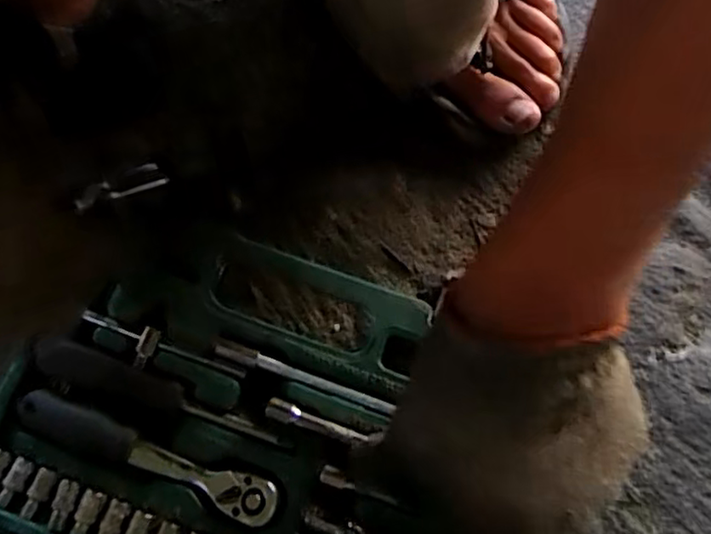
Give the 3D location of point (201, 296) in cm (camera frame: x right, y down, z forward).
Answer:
(-8.7, 1.7, 37.2)

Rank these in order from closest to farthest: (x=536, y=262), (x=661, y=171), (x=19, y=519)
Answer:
1. (x=661, y=171)
2. (x=536, y=262)
3. (x=19, y=519)

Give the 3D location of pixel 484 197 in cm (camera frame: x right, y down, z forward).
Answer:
(8.1, -4.4, 41.1)

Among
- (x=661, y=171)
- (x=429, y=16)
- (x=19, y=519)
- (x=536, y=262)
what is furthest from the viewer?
(x=19, y=519)

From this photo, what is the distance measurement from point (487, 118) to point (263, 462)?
0.239m

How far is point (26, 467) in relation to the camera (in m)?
0.353

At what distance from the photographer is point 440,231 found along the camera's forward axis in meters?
0.405

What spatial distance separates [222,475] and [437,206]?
0.668ft

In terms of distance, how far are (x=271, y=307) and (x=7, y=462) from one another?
166 millimetres

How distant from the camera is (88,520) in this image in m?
0.344

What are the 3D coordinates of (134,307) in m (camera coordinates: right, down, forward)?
(-0.125, 0.023, 0.369)

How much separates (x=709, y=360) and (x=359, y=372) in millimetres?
209

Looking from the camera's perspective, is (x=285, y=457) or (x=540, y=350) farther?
(x=285, y=457)

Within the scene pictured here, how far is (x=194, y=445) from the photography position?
1.164 ft

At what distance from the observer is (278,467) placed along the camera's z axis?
1.148 feet

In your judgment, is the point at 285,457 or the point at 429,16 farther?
the point at 285,457

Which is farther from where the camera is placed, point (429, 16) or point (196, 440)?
point (196, 440)

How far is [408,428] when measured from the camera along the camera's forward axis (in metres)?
0.281

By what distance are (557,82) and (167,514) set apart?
333 mm

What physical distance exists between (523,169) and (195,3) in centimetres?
25.5

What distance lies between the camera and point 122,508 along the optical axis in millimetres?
346

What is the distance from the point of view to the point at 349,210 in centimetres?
41.5

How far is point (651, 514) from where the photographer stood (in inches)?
14.25
